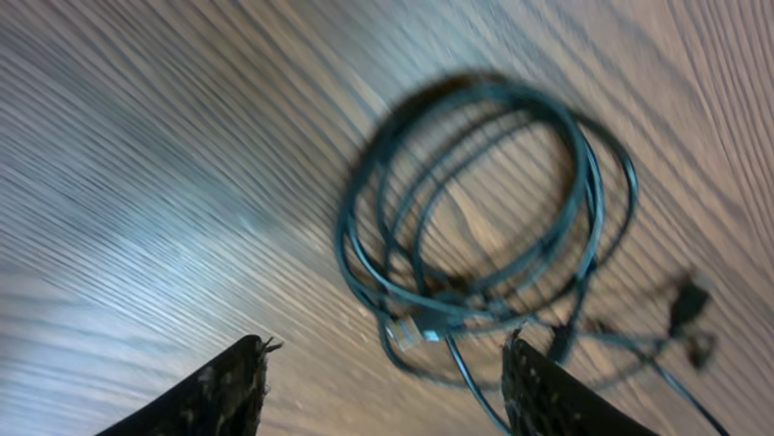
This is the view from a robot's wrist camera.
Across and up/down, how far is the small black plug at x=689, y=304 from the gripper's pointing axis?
21.1 centimeters to the right / 10.1 centimeters down

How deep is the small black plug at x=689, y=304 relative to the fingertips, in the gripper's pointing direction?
14.7 centimeters

